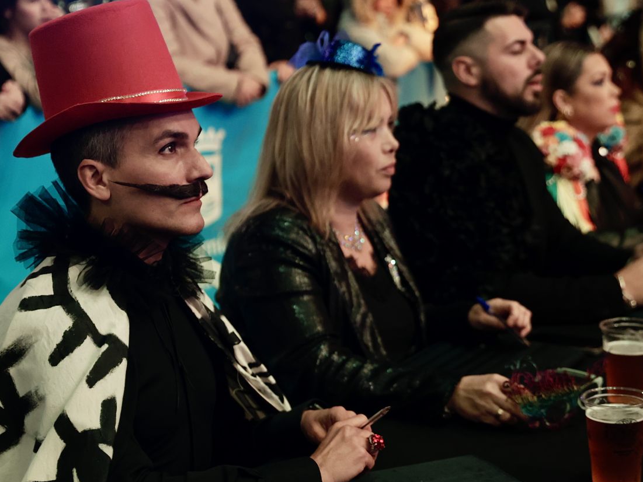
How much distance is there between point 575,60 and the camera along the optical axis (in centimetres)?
383

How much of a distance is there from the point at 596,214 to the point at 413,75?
2015 millimetres

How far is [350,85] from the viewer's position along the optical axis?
8.06ft

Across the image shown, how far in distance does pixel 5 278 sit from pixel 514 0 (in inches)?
78.0

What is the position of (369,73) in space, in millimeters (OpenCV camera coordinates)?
(109, -378, 2501)

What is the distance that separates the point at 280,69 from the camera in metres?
4.90

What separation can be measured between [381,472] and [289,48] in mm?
3671

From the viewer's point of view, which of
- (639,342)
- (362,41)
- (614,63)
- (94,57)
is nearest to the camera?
(94,57)

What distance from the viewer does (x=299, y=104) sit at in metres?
2.47

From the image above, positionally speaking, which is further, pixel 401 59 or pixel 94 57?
pixel 401 59

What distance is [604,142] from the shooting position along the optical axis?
4.03 m

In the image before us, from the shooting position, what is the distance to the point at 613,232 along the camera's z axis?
351 centimetres

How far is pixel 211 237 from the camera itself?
14.9 ft

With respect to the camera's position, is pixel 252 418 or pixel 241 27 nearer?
pixel 252 418

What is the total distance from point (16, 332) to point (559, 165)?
2.40 m

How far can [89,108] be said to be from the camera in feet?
5.64

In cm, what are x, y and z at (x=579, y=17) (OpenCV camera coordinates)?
(180, -156, 769)

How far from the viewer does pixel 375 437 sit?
1826 millimetres

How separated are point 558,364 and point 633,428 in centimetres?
64

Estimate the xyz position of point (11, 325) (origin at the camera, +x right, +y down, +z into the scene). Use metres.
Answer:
(-0.44, 0.12, 1.63)

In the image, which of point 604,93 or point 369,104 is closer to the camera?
point 369,104

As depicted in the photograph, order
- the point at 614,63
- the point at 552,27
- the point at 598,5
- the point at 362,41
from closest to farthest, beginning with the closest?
the point at 614,63 → the point at 362,41 → the point at 552,27 → the point at 598,5

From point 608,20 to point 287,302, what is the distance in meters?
6.40
